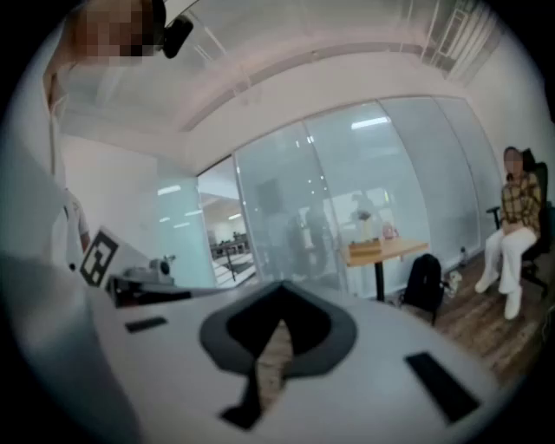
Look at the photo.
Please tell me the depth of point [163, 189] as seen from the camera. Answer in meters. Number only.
1.636
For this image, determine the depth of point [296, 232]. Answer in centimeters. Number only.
151.7
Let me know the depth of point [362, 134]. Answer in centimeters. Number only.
124.1
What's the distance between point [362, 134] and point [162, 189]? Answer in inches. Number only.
115.2
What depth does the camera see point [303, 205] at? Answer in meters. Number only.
1.489
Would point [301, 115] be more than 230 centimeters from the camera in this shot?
No.
